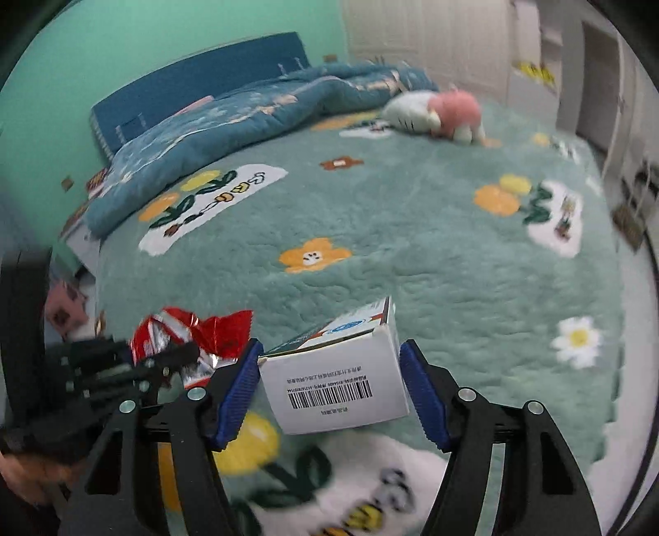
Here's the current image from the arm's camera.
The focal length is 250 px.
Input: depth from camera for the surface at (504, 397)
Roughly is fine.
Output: 16 cm
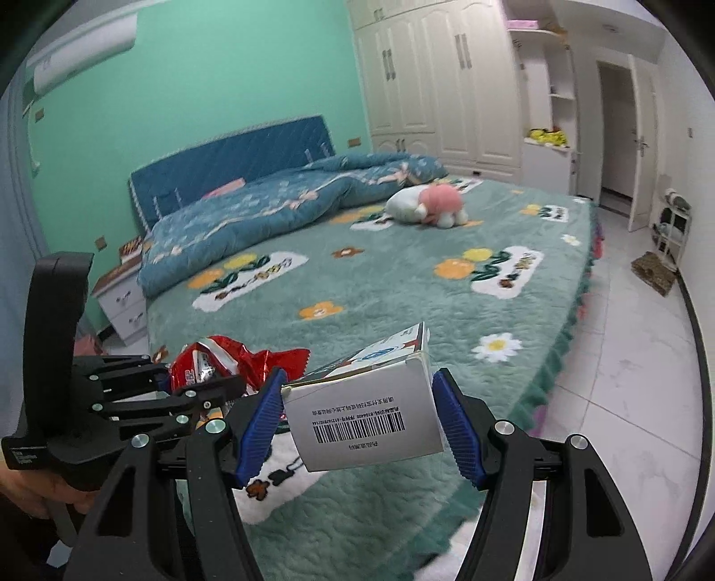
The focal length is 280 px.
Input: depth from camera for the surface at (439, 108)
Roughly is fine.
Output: 192 cm
